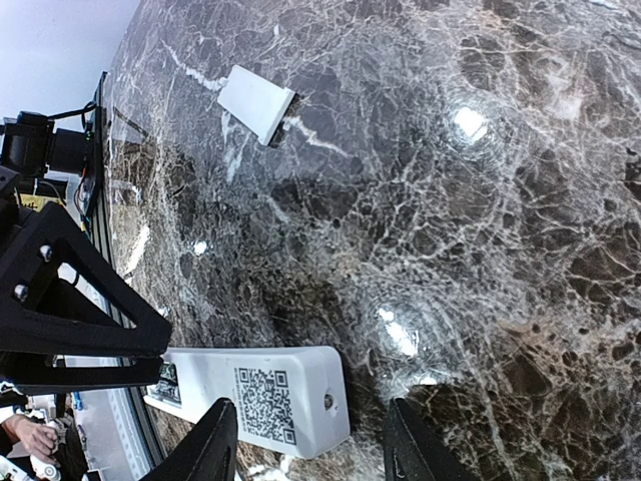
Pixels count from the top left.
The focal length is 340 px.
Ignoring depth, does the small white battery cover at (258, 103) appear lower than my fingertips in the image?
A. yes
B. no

B. no

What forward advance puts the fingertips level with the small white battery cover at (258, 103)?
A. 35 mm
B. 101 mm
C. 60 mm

B. 101 mm

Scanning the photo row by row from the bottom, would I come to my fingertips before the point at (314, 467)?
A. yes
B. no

B. no

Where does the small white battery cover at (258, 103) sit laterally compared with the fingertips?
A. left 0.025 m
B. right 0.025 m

A. left 0.025 m

